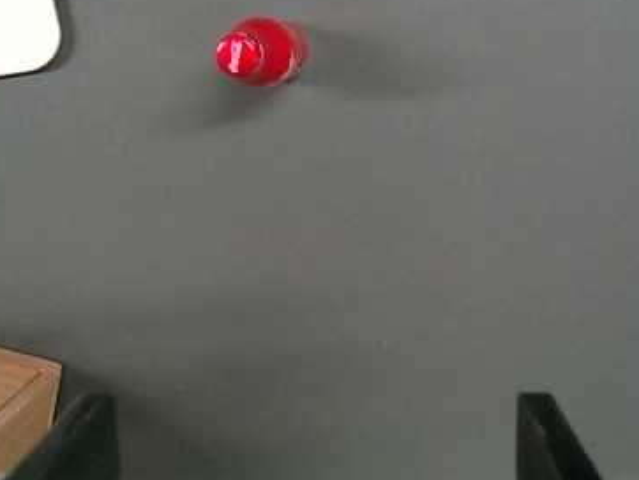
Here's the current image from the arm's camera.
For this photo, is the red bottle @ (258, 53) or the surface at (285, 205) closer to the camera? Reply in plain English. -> The red bottle @ (258, 53), I think.
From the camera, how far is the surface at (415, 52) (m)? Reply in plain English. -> Maybe 0.594 meters.
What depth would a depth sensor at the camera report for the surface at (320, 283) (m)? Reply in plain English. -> Somewhere near 0.660 meters.
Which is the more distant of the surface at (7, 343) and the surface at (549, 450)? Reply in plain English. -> I think the surface at (7, 343).
